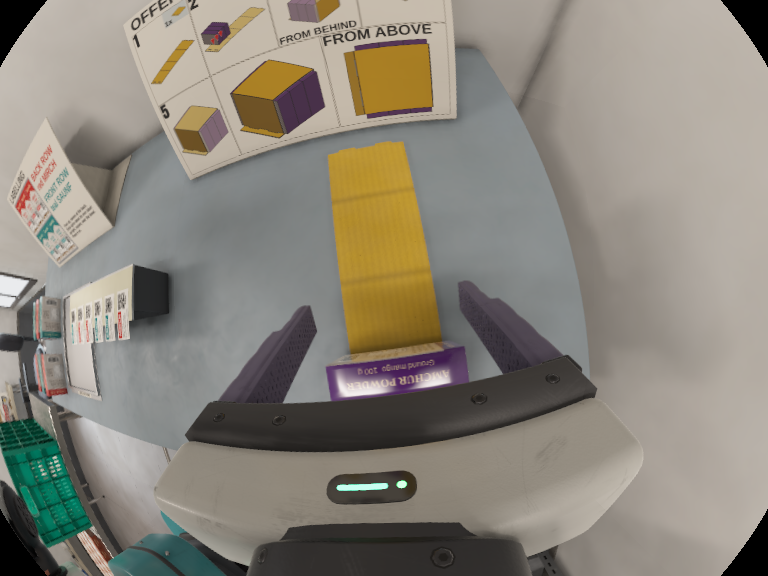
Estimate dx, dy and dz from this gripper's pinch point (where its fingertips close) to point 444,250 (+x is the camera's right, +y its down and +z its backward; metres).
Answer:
(0.066, -0.057, -0.083)

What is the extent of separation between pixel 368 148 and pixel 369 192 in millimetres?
67

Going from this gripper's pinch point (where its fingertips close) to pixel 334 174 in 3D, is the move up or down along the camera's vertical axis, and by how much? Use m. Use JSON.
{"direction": "up", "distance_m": 0.158}

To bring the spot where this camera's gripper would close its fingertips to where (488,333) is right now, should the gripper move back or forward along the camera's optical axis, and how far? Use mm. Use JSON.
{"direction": "back", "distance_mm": 66}

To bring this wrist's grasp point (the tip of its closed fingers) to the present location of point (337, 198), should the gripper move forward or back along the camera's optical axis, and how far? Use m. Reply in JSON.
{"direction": "forward", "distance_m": 0.098}

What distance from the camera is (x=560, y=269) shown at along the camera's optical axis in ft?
0.911

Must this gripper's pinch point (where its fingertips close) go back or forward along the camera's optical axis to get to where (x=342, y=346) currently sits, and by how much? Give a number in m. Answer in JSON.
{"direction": "forward", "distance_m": 0.078}

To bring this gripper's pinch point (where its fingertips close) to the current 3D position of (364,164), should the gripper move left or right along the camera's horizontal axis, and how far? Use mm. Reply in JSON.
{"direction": "left", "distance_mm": 26}

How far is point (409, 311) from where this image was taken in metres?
0.283

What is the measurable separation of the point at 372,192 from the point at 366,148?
6.8 centimetres

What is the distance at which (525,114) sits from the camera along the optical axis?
1.607 feet

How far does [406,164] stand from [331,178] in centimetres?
9.5

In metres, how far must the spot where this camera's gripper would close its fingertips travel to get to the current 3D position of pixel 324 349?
0.116

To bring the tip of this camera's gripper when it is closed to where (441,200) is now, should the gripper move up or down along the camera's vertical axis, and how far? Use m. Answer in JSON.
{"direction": "up", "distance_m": 0.119}

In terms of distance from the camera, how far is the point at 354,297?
289mm

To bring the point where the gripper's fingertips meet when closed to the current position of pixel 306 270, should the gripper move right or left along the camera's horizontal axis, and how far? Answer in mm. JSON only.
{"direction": "left", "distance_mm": 91}

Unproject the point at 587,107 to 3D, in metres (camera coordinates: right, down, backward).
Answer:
(0.351, -0.312, -0.290)

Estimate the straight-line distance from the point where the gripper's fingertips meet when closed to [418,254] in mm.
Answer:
104

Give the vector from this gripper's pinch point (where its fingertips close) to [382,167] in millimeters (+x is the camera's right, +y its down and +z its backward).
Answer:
(-3, -165, -100)

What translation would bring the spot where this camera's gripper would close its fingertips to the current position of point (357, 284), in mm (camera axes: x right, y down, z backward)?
(-30, -19, -83)
